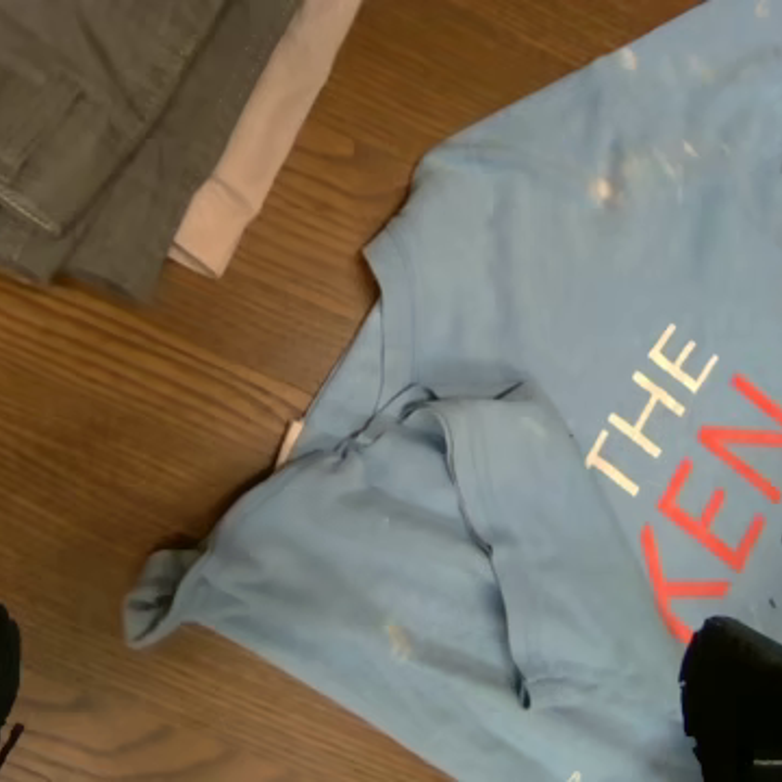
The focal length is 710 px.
Along its own axes, the gripper should go toward the grey trousers located at <9, 122> by 12.4 cm to the left and 4.9 cm up.
The camera sees the grey trousers located at <9, 122> at a depth of 24.9 cm.
Aligning the TCP with the T-shirt located at <661, 383> requires a shift to the right.
The forward distance from the fingertips along the gripper's axis to the T-shirt located at <661, 383> is 25.2 cm.
